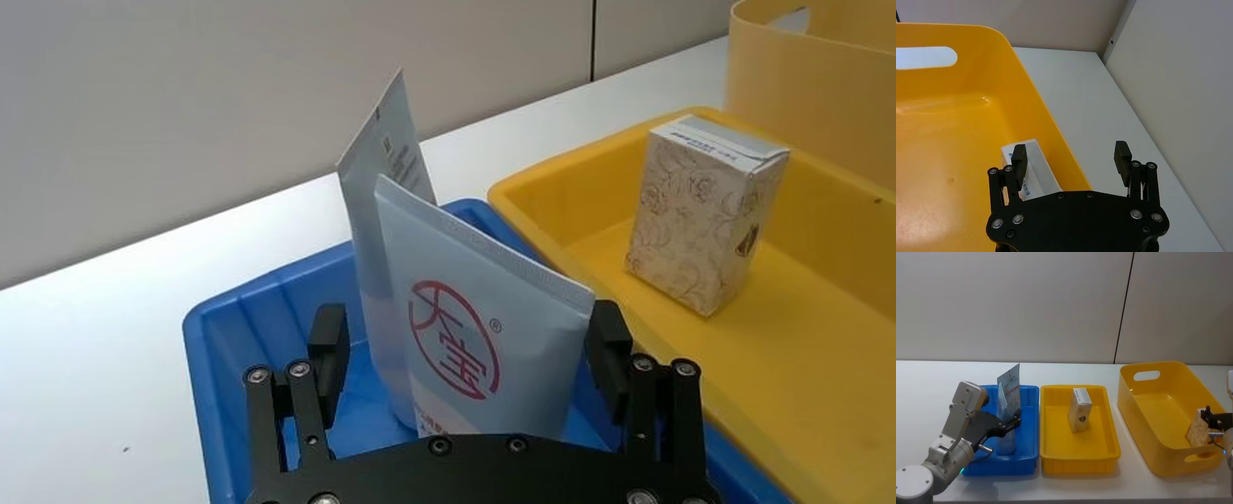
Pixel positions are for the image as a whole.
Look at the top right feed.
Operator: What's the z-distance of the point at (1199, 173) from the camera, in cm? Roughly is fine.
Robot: 35 centimeters
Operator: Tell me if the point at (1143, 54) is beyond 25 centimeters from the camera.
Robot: Yes
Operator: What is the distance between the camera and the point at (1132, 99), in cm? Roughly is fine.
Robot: 47 centimeters
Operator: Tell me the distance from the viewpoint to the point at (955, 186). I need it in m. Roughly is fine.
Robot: 0.24 meters
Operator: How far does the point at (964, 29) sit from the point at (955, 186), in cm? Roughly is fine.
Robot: 19 centimeters
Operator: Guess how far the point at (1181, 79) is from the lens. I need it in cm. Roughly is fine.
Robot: 37 centimeters
